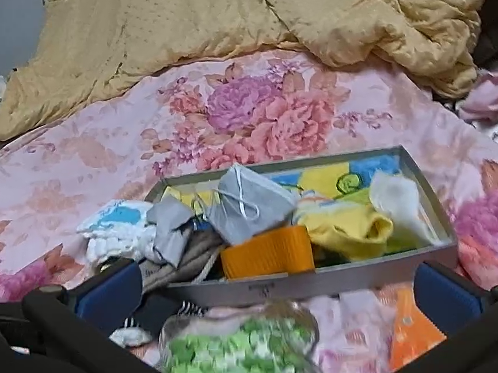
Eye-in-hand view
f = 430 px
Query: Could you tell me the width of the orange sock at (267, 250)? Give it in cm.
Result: Approximately 3.8 centimetres.
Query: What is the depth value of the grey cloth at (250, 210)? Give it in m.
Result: It's 0.408 metres away.
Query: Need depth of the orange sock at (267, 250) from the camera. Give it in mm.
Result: The depth is 372 millimetres.
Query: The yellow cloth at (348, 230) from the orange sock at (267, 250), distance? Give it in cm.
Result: About 7.7 centimetres, straight-line.
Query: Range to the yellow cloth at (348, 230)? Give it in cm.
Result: 38.7 centimetres, roughly.
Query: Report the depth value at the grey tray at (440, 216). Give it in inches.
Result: Roughly 16.1 inches.
